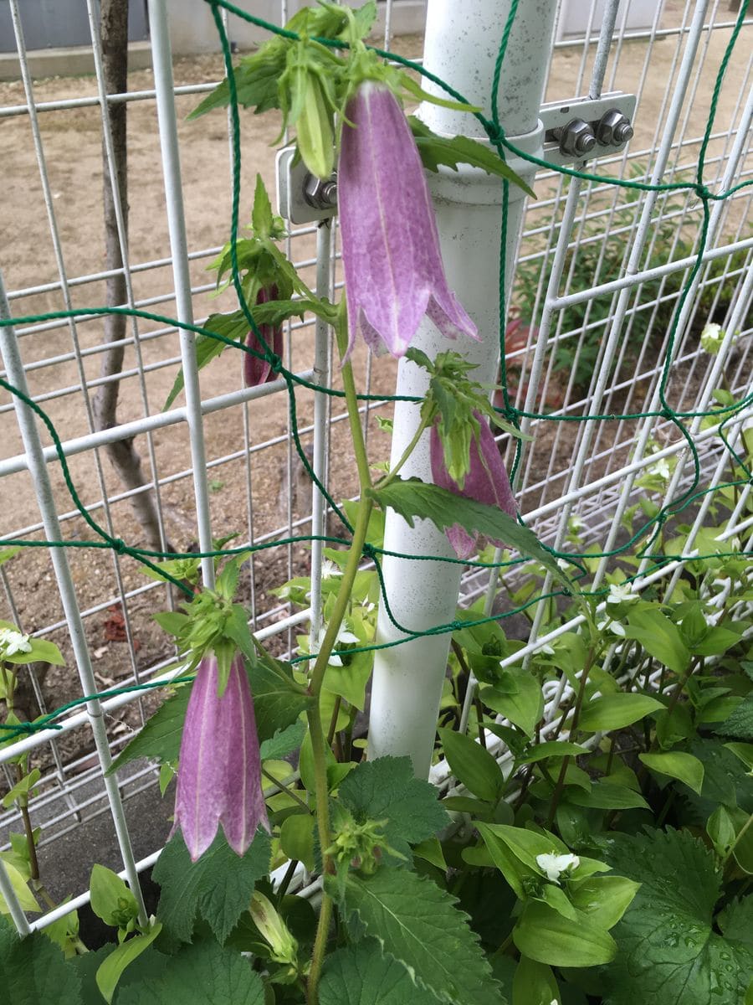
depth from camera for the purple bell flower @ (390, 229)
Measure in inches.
11.0 inches from the camera.
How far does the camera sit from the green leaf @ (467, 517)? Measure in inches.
12.8 inches or so.
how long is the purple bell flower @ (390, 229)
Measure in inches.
2.4 inches.
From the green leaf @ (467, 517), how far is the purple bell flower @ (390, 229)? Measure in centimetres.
My estimate is 7.9 centimetres.
